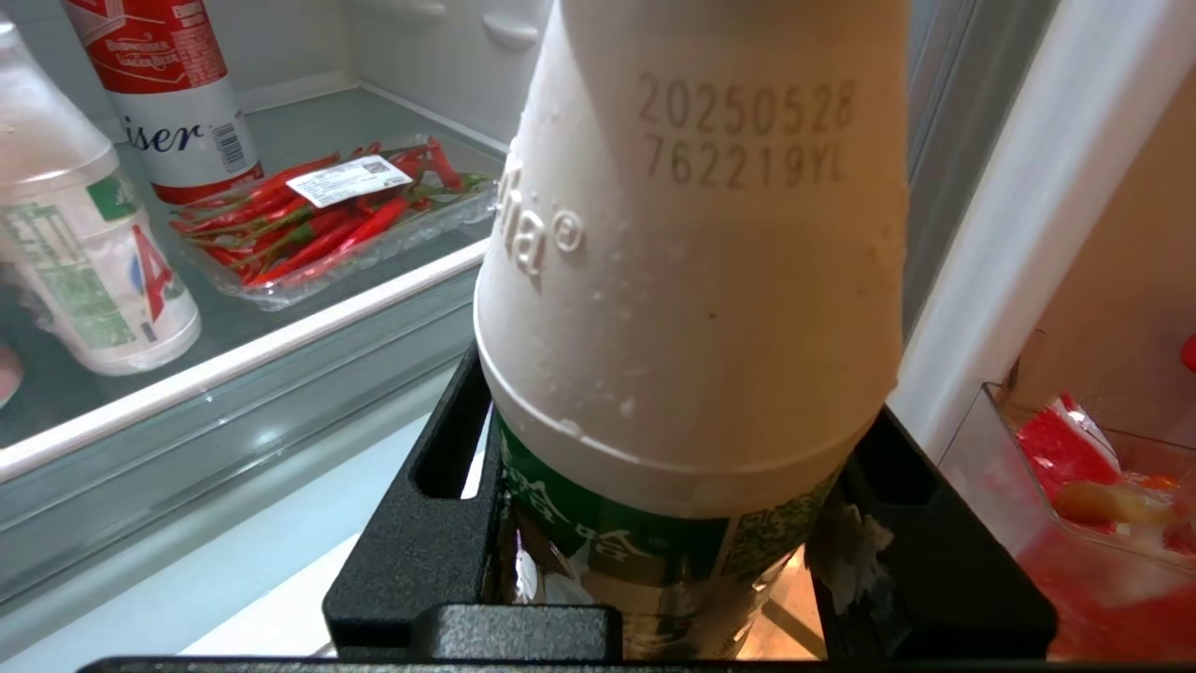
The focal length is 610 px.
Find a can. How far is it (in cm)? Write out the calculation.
Location: (169, 93)
Endpoints: (116, 106), (224, 62)
Size in the image = √((224 − 116)² + (106 − 62)²) = 117 px
Physical size ≈ 6.6 cm
Distance from the camera = focal length × physical size / size in the image = 610 × 6.6 / 117 = 34.4 cm
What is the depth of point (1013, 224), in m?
0.233
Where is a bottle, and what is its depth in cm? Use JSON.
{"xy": [691, 280], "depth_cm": 5.9}
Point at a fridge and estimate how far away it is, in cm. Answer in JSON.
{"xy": [392, 57], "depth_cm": 53.7}
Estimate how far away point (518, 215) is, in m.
0.068
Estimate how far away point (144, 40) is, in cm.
33.4
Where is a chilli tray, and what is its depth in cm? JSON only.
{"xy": [326, 214], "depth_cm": 33.6}
